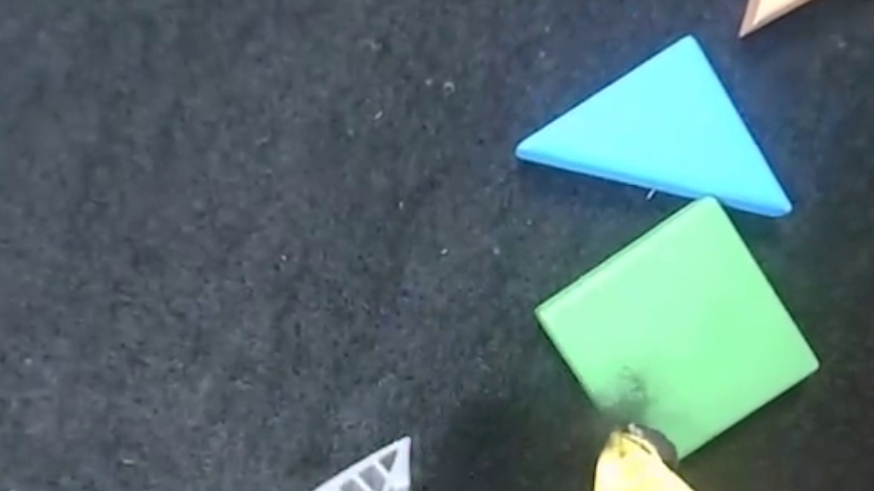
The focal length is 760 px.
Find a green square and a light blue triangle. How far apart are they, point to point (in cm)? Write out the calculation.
Green square: pixel (678, 337), depth ≈ 12.8 cm
Light blue triangle: pixel (663, 128), depth ≈ 12.7 cm
Offset in the image plane ≈ 3.5 cm
Depth offset = 12.8 - 12.7 = 0.1 cm
Total distance = √(offset in the image plane² + depth offset²) = √(3.5² + 0.1²) = 3.5 cm
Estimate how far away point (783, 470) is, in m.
0.136
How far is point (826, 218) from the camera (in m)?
0.133
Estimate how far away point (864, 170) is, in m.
0.132
